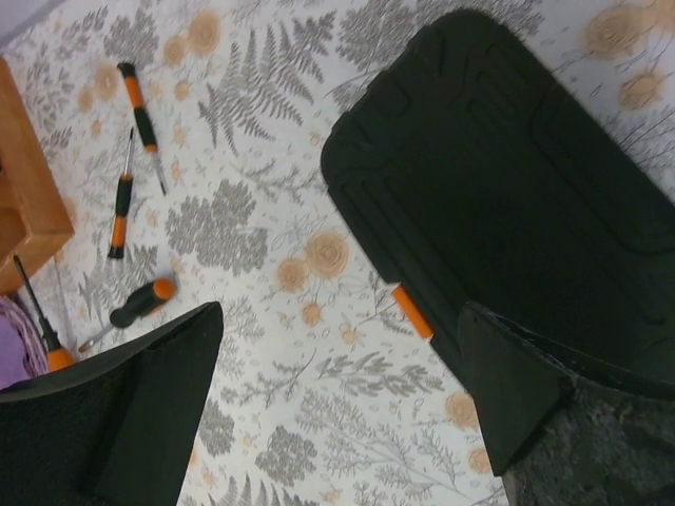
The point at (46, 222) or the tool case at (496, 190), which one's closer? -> Closer: the tool case at (496, 190)
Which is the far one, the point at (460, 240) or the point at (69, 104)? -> That's the point at (69, 104).
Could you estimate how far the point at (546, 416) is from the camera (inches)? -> I'd say 3.3 inches.
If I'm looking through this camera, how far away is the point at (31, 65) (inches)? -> 19.9 inches or so.
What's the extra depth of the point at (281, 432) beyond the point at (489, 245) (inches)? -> Around 6.5 inches, I think.
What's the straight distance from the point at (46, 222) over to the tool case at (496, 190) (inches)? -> Somewhere around 19.6 inches.
